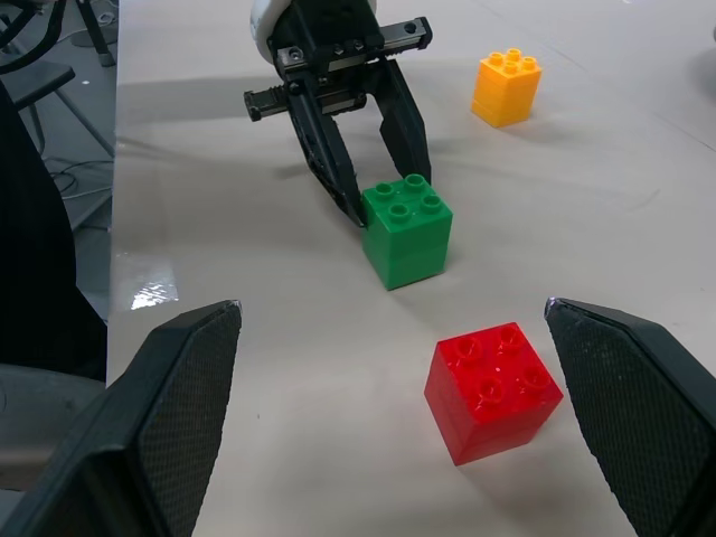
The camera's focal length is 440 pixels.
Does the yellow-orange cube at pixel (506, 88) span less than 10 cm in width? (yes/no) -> Yes.
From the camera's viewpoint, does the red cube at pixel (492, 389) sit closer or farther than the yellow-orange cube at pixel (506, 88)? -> Closer.
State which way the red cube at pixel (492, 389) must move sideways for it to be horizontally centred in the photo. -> Left.
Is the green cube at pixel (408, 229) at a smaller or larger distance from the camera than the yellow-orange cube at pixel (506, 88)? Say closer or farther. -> Closer.
